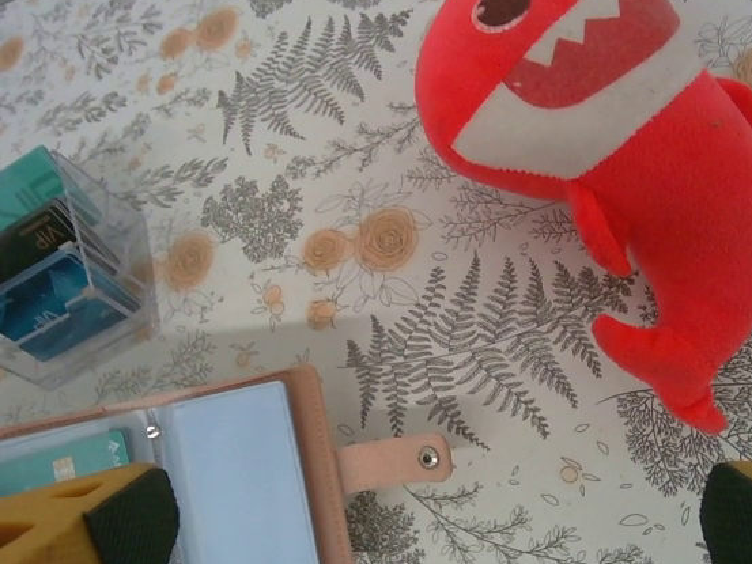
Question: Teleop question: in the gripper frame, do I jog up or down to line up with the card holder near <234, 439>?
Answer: Go down.

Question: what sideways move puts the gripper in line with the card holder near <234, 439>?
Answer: Approximately 9.0 cm to the left.

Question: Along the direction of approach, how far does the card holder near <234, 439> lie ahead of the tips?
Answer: 11.4 cm or so.

